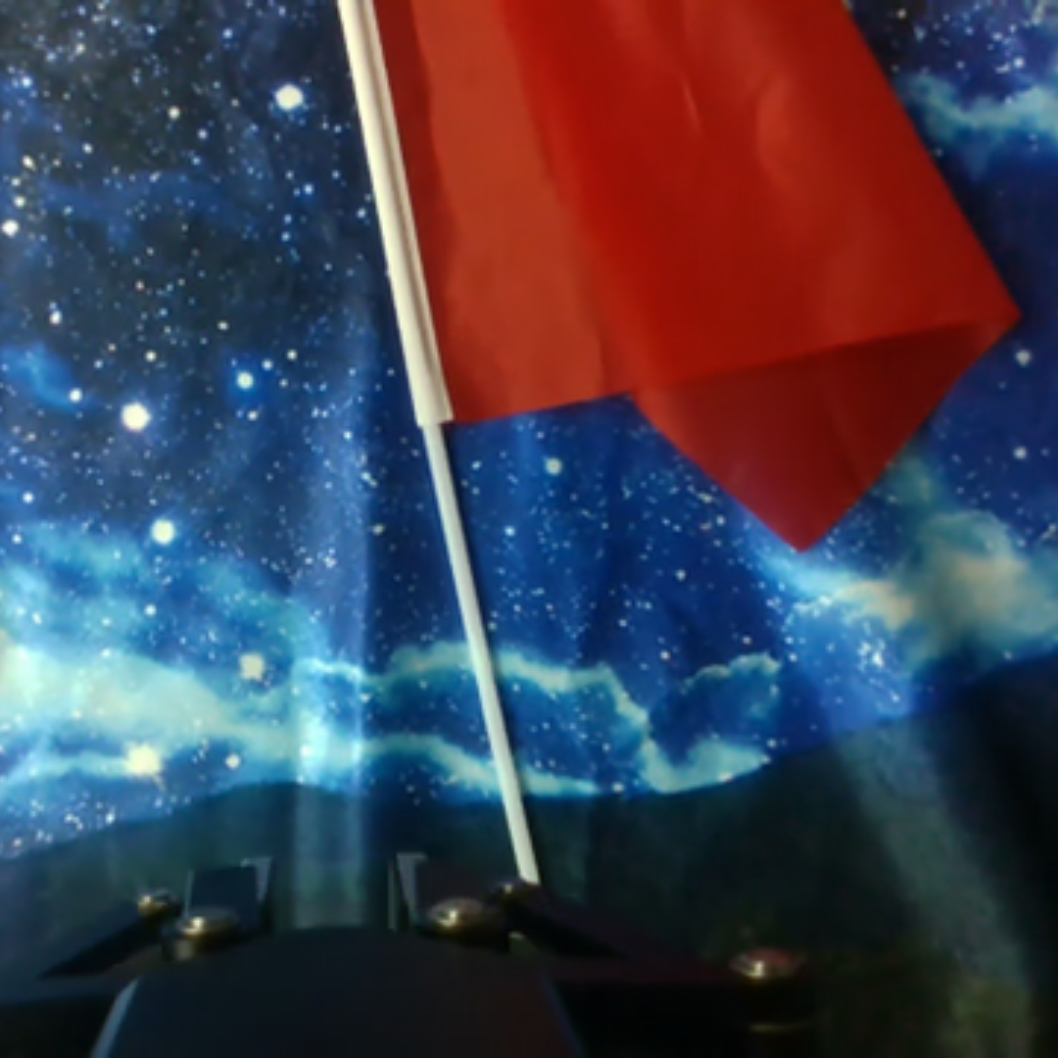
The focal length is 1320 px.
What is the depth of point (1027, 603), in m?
0.41
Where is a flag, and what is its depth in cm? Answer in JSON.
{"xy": [697, 245], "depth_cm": 40.1}
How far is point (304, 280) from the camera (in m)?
0.42
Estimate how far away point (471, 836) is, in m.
0.42
